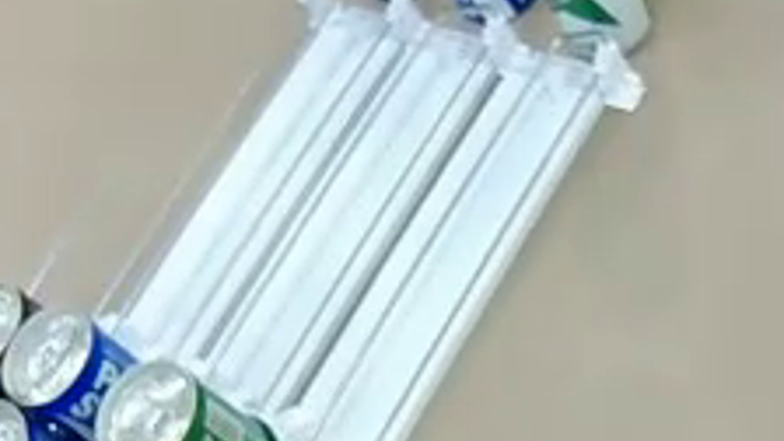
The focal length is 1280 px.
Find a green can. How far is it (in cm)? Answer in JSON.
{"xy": [166, 428], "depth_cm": 52.8}
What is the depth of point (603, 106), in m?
0.698
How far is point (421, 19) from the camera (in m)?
0.754
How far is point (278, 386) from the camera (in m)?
0.686
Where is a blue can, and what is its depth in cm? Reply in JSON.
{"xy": [57, 372], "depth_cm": 56.2}
